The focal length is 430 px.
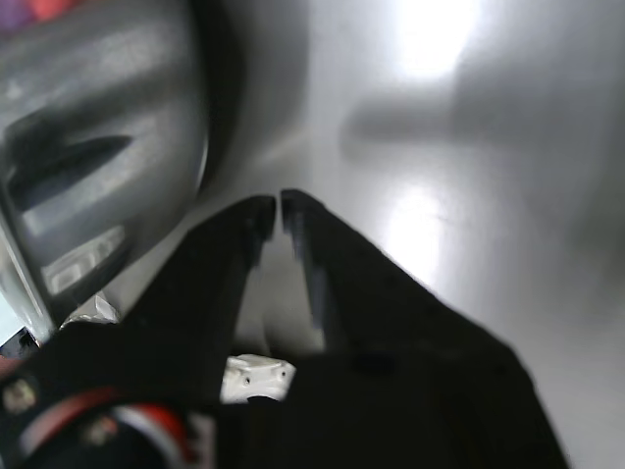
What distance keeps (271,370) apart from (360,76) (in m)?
0.15

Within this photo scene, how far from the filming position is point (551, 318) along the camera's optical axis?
0.13 metres

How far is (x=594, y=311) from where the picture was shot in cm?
11.8

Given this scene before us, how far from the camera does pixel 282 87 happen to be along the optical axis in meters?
0.15

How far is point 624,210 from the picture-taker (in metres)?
0.10

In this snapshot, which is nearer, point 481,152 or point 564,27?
point 564,27

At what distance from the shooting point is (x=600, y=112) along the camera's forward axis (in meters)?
0.09

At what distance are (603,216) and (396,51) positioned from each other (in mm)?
83

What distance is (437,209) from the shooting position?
0.457 ft

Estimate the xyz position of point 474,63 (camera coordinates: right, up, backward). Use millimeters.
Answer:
(47, 50, -107)

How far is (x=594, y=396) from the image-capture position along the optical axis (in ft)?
0.43

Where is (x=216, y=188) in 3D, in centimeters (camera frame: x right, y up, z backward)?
(-4.5, 2.2, -19.6)

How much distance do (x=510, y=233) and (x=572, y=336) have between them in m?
0.05

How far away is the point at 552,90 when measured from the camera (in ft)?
0.32

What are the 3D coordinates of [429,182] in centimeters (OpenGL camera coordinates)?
(3.9, 1.7, -13.6)

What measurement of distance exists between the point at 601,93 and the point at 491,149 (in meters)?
0.04

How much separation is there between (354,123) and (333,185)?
0.03 m

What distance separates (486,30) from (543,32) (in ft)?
0.06

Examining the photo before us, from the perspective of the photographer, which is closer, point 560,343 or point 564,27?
point 564,27

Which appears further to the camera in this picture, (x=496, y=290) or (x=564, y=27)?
(x=496, y=290)

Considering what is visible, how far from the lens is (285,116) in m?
0.15
